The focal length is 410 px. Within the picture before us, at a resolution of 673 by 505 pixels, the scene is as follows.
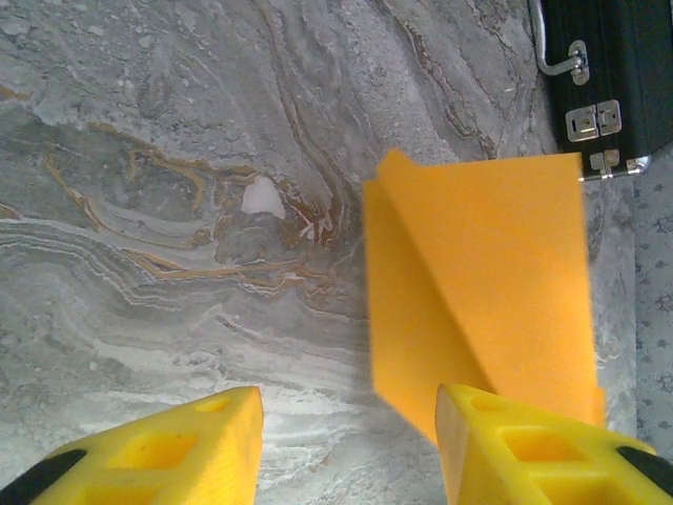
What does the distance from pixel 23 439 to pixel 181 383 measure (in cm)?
4.8

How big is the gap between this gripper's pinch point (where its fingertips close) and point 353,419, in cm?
12.8

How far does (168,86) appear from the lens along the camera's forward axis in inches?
6.06

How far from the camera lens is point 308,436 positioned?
192mm

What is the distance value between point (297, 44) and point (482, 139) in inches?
6.54

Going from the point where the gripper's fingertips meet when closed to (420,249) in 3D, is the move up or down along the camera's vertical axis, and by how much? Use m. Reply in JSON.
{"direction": "up", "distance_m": 0.036}

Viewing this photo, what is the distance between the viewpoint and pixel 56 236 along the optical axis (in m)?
0.130

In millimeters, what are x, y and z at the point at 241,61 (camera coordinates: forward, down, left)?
(175, -82, 43)

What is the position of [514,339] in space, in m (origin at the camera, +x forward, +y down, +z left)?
(0.172, 0.036, -0.072)

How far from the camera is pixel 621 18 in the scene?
0.328 metres

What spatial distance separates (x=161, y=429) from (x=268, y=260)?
0.371 ft

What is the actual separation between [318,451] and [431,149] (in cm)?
18.6

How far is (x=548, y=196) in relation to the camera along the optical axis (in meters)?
0.171

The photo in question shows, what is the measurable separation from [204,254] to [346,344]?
0.087 metres

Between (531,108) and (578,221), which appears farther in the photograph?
(531,108)

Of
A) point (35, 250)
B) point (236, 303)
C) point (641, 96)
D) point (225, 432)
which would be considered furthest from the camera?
point (641, 96)

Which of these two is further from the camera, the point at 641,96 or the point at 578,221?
the point at 641,96

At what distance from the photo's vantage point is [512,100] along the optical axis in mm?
337

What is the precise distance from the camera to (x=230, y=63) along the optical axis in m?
0.171

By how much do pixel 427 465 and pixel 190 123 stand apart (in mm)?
230

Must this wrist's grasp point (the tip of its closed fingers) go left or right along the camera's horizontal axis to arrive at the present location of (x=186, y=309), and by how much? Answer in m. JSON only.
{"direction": "left", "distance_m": 0.060}

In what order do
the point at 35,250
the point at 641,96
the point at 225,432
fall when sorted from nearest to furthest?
the point at 225,432 < the point at 35,250 < the point at 641,96

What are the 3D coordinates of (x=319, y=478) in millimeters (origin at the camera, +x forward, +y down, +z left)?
(195, 107, 11)

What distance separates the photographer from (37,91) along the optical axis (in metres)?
0.127

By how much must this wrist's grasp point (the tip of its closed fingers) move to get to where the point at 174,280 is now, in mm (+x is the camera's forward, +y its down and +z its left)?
(61, -25, 64)

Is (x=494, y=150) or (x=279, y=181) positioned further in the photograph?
(x=494, y=150)

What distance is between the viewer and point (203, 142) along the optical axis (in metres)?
0.163
